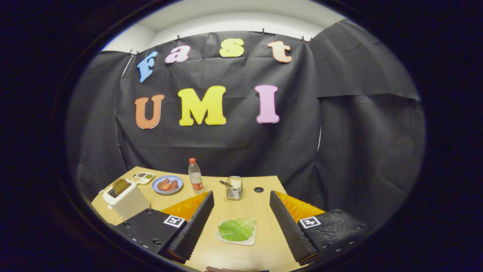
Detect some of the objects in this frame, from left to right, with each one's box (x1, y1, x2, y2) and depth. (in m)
yellow letter: [178, 86, 226, 126]; 0.793 m
plastic bottle: [188, 158, 205, 194]; 0.527 m
glass jar: [226, 176, 243, 200]; 0.534 m
pink letter: [255, 85, 280, 124]; 0.821 m

